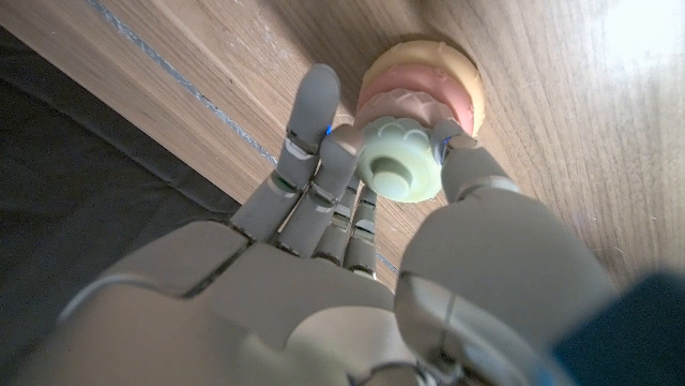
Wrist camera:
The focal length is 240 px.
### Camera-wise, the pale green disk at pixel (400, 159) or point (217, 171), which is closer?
the pale green disk at pixel (400, 159)

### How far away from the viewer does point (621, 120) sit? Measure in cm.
14.5 cm

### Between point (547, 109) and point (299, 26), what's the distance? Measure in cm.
18.1 cm

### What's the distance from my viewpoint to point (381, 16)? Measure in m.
0.153 m

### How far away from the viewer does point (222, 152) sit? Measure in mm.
394 mm

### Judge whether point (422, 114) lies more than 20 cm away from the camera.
no

